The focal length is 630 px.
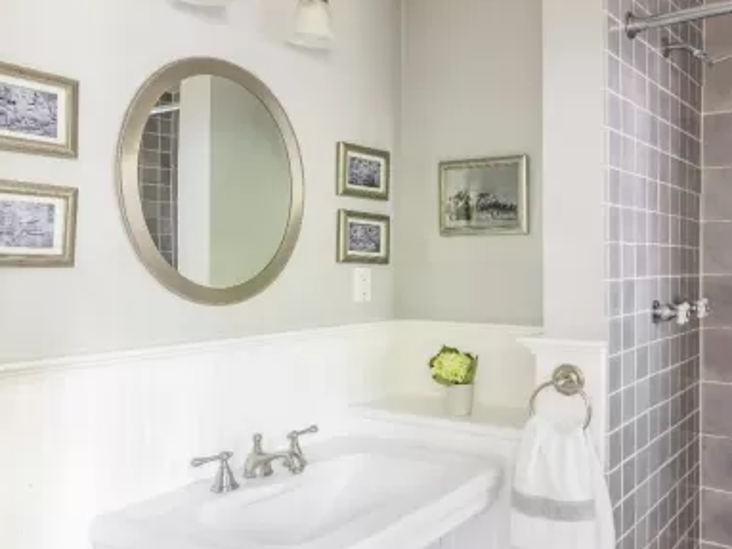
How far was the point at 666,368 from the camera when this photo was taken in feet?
6.27

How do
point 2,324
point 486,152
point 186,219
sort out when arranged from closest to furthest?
point 2,324, point 186,219, point 486,152

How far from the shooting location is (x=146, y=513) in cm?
149

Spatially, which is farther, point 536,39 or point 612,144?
point 536,39

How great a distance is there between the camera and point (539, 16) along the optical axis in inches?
76.2

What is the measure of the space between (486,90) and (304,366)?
1.06 m

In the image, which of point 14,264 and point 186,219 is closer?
point 14,264

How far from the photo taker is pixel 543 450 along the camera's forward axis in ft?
4.96

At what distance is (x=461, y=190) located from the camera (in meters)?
2.10

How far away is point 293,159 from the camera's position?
75.5 inches

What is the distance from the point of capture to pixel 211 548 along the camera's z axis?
1263mm

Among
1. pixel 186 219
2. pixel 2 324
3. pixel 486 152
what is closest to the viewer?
pixel 2 324

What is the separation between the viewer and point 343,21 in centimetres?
210

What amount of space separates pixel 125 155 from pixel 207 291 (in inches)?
14.8

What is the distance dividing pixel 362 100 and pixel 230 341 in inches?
36.3

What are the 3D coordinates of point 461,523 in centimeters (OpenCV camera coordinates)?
(25, 64, 161)

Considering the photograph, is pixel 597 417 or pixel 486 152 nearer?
pixel 597 417

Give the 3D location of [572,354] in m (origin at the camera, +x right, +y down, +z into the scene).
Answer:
(0.54, 0.21, 1.56)

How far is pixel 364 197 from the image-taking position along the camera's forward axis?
84.5 inches

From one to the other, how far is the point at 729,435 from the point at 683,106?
1.23 m

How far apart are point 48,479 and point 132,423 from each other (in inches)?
7.4

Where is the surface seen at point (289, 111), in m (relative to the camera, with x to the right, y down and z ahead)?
(-0.21, -0.48, 1.93)

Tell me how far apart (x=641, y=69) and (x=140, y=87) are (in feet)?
4.36
